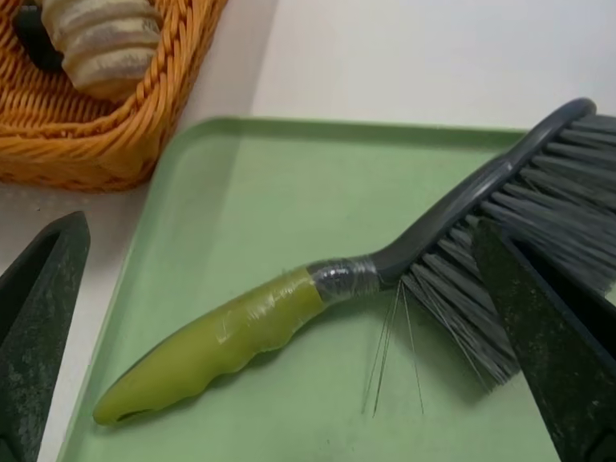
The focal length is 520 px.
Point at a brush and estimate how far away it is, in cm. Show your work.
Location: (600, 181)
Edge pixels: (401, 235), (488, 385)
Apparent size = √((488 − 401)² + (385 − 235)²) = 173 px
Actual size ≈ 7.5 cm
Distance from the camera = focal length × actual size / apparent size = 520 × 7.5 / 173 = 22.5 cm
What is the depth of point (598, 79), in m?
0.288
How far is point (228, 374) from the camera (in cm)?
24.9
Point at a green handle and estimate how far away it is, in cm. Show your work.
Location: (250, 326)
Edge pixels: (93, 415), (316, 289)
Apparent size = √((316 − 93)² + (415 − 289)²) = 256 px
Actual size ≈ 11.6 cm
Distance from the camera = focal length × actual size / apparent size = 520 × 11.6 / 256 = 23.6 cm
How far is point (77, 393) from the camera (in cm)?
26.4
